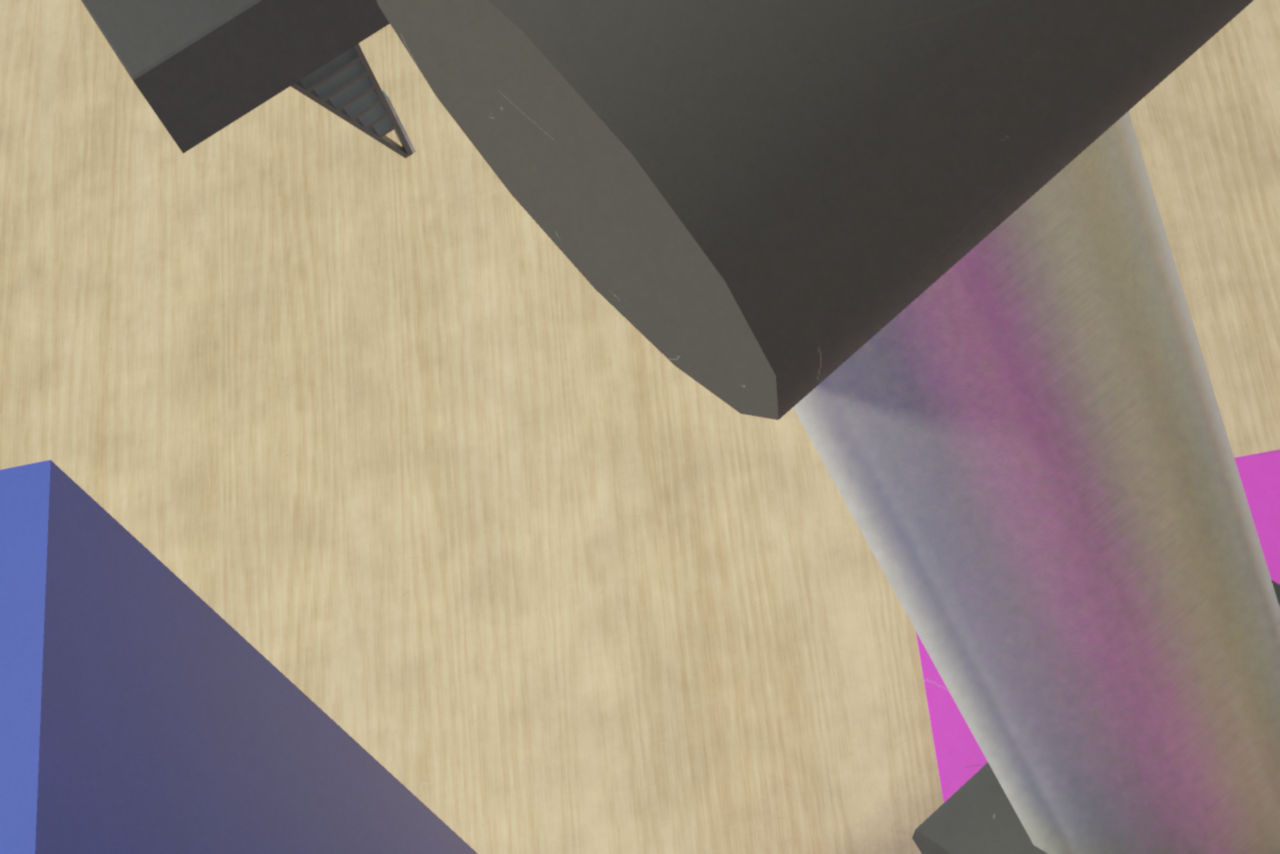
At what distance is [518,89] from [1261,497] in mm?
564

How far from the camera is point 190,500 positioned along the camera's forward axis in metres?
1.851

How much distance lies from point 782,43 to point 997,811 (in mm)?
309

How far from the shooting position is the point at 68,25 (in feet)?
6.967

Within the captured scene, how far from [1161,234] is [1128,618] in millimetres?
81

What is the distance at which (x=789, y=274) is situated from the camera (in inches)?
12.21

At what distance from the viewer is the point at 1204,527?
0.437 metres

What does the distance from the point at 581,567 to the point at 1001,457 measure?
135.5cm

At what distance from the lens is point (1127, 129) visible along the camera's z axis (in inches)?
14.89

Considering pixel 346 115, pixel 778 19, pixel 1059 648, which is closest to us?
pixel 778 19

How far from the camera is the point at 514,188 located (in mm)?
386

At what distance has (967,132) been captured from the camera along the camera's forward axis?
1.037 feet

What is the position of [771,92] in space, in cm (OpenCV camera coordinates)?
(1.8, -4.6, 29.9)

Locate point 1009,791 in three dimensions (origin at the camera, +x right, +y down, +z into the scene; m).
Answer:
(0.088, 0.086, 0.521)

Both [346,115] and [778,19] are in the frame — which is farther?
[346,115]

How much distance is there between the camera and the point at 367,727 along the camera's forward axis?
1.720 m

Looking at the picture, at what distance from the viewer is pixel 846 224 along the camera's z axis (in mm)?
311

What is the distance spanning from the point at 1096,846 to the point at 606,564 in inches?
48.27

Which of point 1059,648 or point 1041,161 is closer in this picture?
point 1041,161

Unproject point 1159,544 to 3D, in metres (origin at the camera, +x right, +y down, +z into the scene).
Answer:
(0.101, 0.023, 0.426)

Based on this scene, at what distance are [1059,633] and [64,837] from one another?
41.1 cm

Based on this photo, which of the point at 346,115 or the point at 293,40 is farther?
the point at 346,115

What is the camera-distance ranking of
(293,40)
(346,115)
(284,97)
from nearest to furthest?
(293,40) < (346,115) < (284,97)
